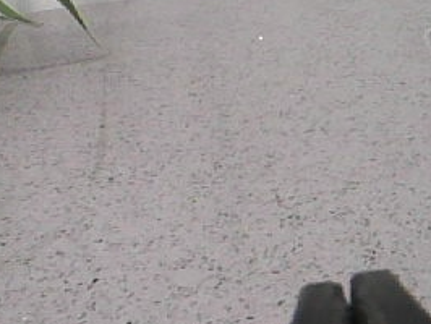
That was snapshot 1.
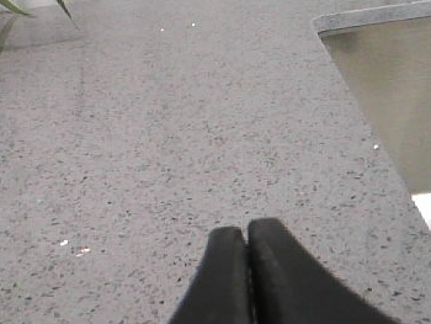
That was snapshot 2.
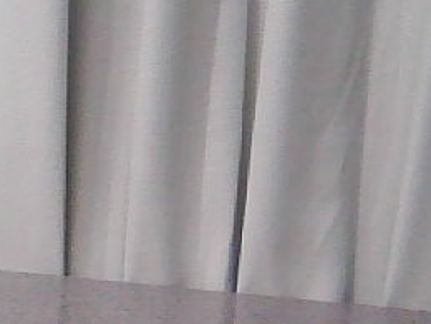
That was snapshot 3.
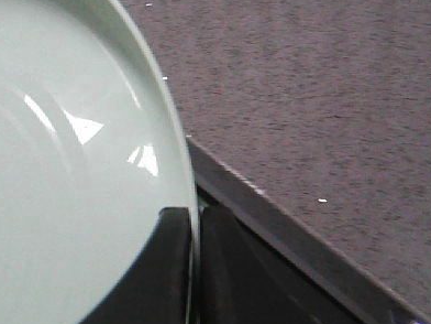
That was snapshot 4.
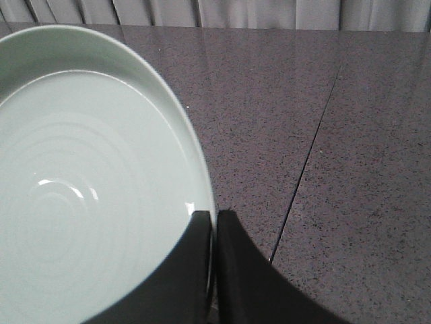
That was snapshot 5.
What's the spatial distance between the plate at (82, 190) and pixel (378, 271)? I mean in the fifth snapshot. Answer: About 27.0 cm.
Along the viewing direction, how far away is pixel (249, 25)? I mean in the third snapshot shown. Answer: About 83.9 cm.
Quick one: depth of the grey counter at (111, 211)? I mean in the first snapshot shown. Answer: About 36.1 cm.
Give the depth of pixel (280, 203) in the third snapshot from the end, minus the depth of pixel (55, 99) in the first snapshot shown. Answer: 34.7 cm.
